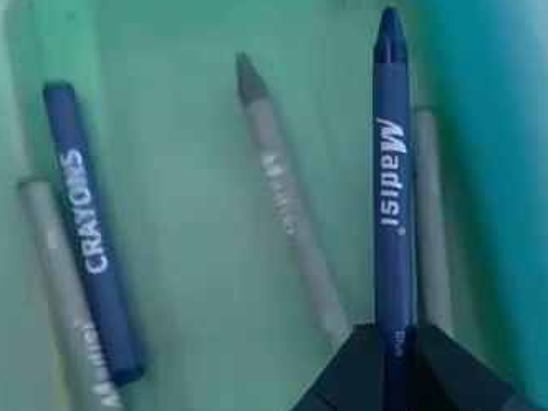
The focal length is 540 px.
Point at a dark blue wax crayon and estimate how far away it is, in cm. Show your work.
Pixel: (95, 247)
Opposite edges: (52, 84), (128, 381)
Size in pixels = sqrt((128 - 52)^2 + (381 - 84)^2) = 307 px
Actual size: about 8.0 cm
Distance from the camera = focal length * actual size / size in pixels = 540 * 8.0 / 307 = 14.1 cm
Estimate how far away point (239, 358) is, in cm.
14.8
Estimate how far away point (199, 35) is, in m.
0.155
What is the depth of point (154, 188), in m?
0.150
